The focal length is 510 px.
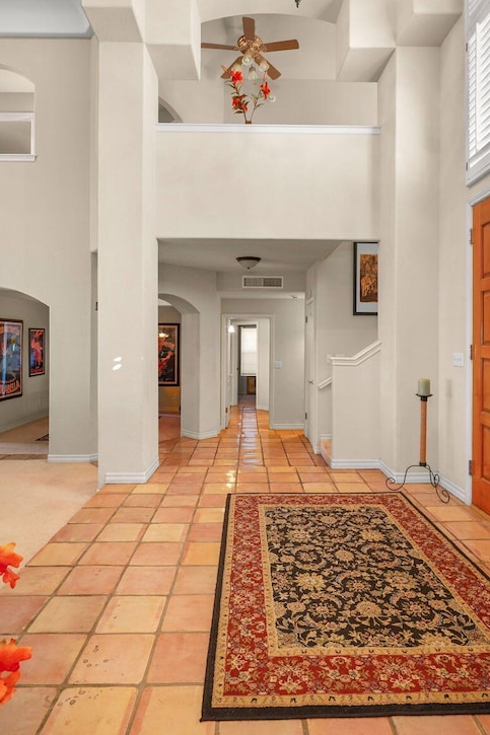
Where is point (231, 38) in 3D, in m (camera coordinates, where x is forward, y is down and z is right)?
(7.56, -5.09, -0.20)

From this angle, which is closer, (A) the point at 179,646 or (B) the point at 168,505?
(A) the point at 179,646

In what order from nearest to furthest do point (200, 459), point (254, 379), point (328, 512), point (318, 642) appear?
point (318, 642), point (328, 512), point (200, 459), point (254, 379)

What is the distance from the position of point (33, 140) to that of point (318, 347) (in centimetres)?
448

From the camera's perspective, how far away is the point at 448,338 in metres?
4.57

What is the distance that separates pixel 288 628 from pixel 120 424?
297cm

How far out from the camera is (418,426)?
4.86m

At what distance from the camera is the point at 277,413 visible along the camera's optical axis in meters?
8.71

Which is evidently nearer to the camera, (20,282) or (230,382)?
(20,282)

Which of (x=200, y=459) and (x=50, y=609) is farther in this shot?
(x=200, y=459)

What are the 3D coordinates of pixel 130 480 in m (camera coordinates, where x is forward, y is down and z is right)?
(4.99, 1.05, -1.08)

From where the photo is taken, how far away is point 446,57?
14.6ft

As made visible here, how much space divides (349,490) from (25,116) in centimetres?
632

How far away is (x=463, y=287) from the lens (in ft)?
14.0

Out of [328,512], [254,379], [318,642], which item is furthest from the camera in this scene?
[254,379]

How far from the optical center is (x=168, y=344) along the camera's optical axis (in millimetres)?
11241

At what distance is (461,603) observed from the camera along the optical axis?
2.64 metres

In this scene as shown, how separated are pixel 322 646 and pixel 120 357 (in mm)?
3314

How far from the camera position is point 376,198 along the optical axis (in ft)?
16.8

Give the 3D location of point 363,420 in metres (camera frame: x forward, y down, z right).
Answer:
(5.34, 0.53, 1.23)

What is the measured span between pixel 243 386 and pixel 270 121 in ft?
27.9

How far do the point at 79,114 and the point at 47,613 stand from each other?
18.9ft

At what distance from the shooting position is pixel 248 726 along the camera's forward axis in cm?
190
